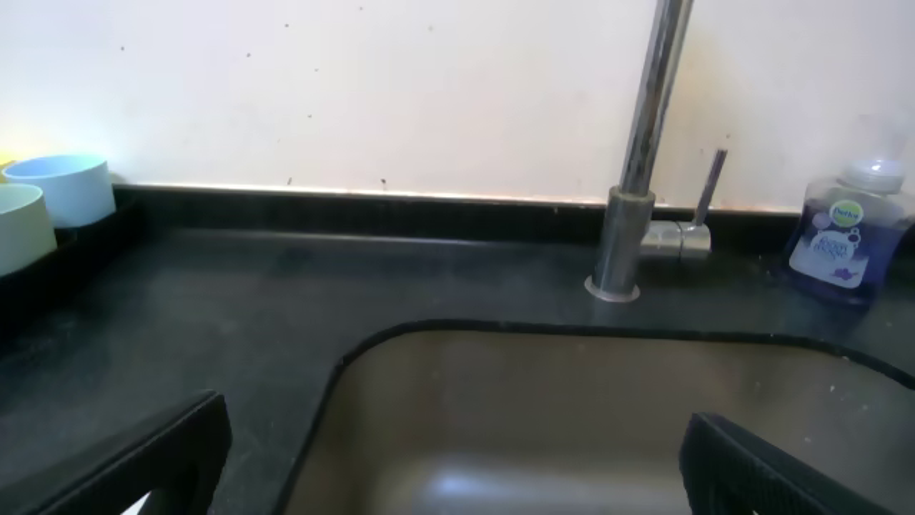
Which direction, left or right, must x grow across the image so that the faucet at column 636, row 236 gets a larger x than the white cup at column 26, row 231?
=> right
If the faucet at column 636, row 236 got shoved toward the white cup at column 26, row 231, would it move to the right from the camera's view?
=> no
